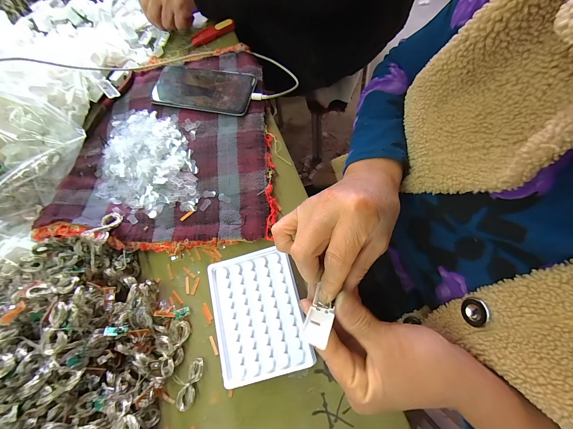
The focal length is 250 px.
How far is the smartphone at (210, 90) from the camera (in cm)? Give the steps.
Edges: (155, 84), (251, 96)
Actual span across the view ≈ 15.2 cm
Span in the image = √((251 - 155)² + (96 - 84)²) = 97 px
Depth = focal length · actual span / span in the image = 250 · 15.2 / 97 = 39.2 cm
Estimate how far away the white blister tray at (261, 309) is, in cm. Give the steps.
Edges: (237, 257), (270, 379)
Actual span across the view ≈ 14.2 cm
Span in the image = √((270 - 237)² + (379 - 257)²) = 126 px
Depth = focal length · actual span / span in the image = 250 · 14.2 / 126 = 28.2 cm
